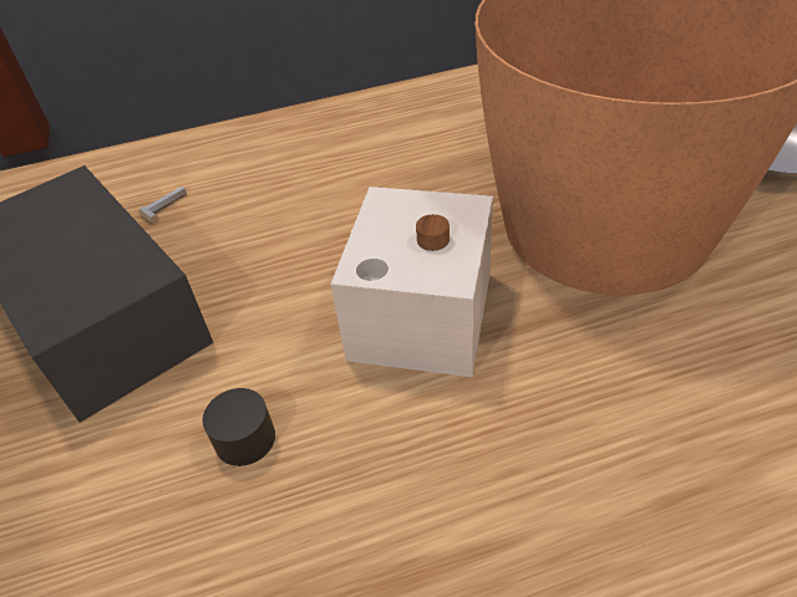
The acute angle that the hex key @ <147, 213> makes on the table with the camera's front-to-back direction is 48 degrees.
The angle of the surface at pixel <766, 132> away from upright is 7 degrees.
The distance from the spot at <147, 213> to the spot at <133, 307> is 18.3 centimeters.
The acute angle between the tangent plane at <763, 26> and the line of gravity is 7 degrees.
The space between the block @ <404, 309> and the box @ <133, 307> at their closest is 9.6 centimeters.
